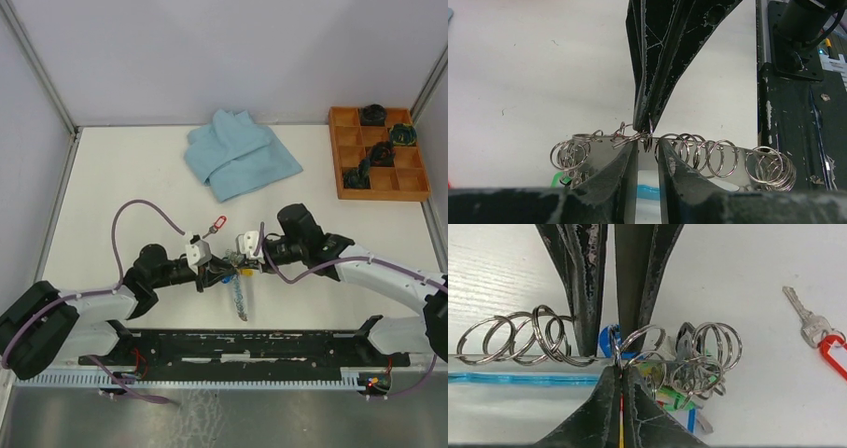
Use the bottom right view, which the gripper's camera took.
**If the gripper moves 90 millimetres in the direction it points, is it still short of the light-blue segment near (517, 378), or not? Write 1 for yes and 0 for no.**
0

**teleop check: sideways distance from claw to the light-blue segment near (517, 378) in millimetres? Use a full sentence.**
Compared with the fingertips, the light-blue segment near (517, 378) sits off to the side by 68 millimetres left.

